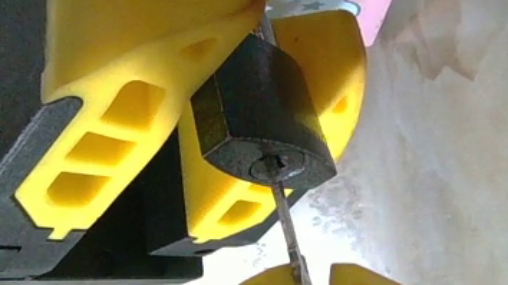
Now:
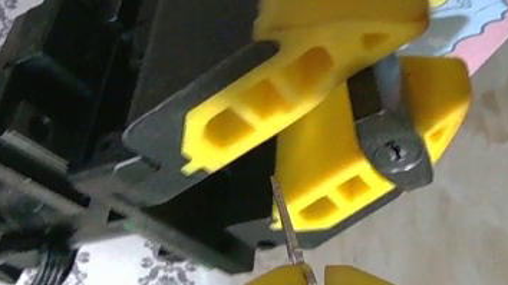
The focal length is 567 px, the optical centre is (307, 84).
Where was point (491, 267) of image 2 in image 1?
[446, 223]
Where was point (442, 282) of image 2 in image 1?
[415, 232]
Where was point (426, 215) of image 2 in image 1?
[391, 156]
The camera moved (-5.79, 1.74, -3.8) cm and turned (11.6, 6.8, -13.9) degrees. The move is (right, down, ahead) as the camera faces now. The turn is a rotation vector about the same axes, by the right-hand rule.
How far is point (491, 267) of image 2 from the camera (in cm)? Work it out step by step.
Match in image 1: (446, 223)
Lens distortion: small
Corrected for the turn = (446, 223) rotated by (-11.6, -6.8, 13.9) degrees = (331, 372)
Disparity in x = 331 − 491 = -160 px
Pixels from centre = 331 − 307 = 24 px
Depth = (focal length × move right − pixels from centre × move ahead) / disparity = (567 × (-5.79) − 24 × (-3.8)) / (-160) = (-3282.93 − (-91.2)) / (-160) = -3191.73 / (-160) = 19.9 cm
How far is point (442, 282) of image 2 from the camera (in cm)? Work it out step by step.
Match in image 1: (415, 232)
Lens distortion: small
Corrected for the turn = (415, 232) rotated by (-11.6, -6.8, 13.9) degrees = (297, 375)
Disparity in x = 297 − 442 = -145 px
Pixels from centre = 297 − 307 = -10 px
Depth = (focal length × move right − pixels from centre × move ahead) / disparity = (567 × (-5.79) − (-10) × (-3.8)) / (-145) = (-3282.93 − 38) / (-145) = -3320.93 / (-145) = 22.9 cm
